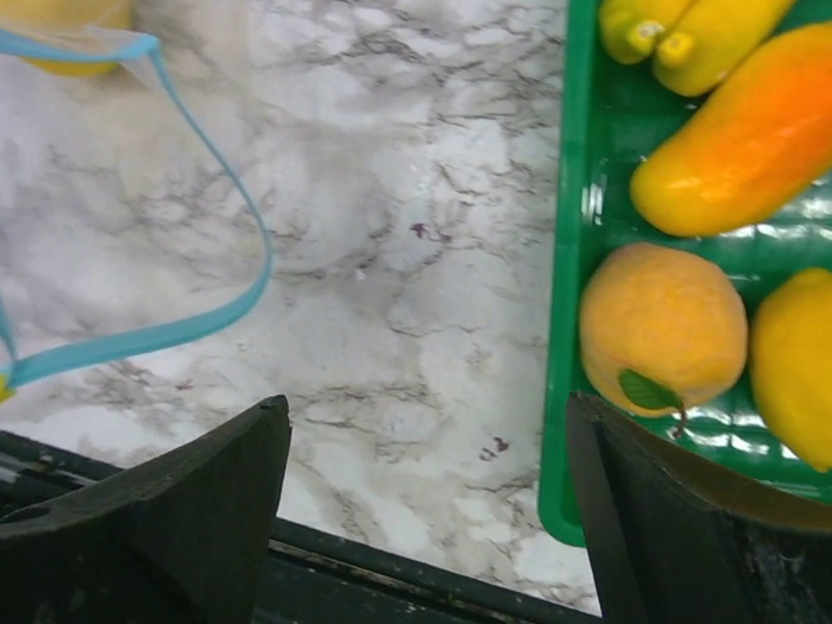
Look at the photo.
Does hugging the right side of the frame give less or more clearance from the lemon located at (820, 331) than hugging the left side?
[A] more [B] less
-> [B]
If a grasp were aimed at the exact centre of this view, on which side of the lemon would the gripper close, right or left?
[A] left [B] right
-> [A]
